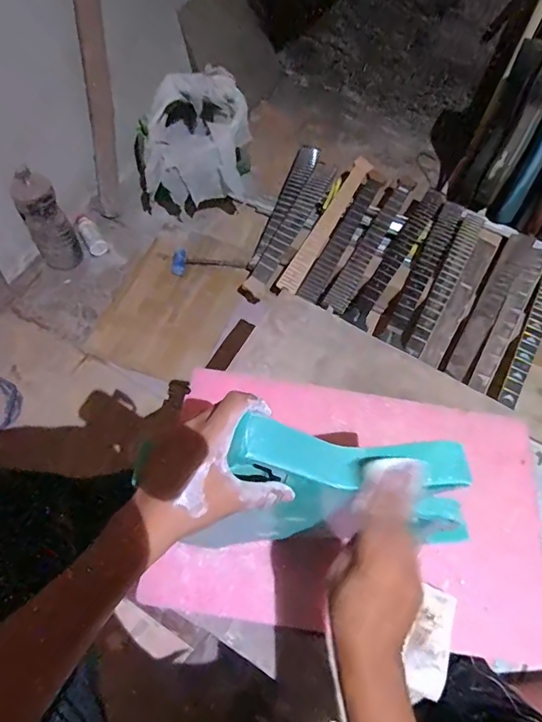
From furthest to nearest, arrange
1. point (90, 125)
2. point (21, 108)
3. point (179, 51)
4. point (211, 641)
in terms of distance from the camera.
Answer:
point (179, 51) > point (90, 125) > point (21, 108) > point (211, 641)

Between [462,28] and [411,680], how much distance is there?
1.758 m

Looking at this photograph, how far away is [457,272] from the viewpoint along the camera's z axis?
124.5 cm

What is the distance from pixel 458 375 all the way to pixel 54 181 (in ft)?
3.935

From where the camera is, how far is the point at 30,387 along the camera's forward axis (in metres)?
1.137

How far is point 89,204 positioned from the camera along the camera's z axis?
4.509 feet

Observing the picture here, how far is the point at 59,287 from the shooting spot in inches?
49.37

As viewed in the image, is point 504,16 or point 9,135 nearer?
point 9,135

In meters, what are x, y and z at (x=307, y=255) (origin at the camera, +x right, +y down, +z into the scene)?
(0.100, -0.290, 1.276)

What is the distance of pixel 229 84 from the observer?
117.4 centimetres

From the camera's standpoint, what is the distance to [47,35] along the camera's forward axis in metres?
1.088

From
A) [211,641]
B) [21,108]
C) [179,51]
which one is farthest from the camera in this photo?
[179,51]

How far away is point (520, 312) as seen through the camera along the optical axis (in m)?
1.203

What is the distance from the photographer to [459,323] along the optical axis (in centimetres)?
119.4

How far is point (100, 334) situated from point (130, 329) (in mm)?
76

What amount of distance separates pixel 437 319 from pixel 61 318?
3.222ft

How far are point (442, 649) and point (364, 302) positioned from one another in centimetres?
84.3

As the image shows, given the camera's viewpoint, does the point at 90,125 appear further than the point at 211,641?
Yes

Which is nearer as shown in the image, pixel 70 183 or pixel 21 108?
pixel 21 108

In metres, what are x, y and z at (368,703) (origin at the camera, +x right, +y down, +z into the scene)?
(0.076, 0.266, 0.360)

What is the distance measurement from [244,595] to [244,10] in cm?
164.6

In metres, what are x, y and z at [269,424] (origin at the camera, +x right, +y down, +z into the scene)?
(-0.001, 0.055, 0.408)

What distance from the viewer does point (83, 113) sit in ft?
4.059
